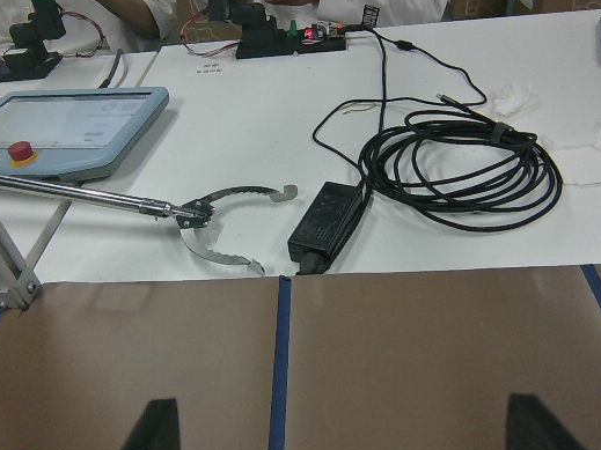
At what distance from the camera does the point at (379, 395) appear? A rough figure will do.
0.36 meters
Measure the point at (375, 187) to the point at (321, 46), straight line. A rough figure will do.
0.41 meters
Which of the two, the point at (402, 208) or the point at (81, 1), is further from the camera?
the point at (81, 1)
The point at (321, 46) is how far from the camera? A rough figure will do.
0.94 meters
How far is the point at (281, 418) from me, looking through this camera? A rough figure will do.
0.35 meters
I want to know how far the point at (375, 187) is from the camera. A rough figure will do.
0.63 meters
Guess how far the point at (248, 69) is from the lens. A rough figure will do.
0.92 meters
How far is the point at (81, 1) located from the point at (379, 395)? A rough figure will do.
1.22 meters
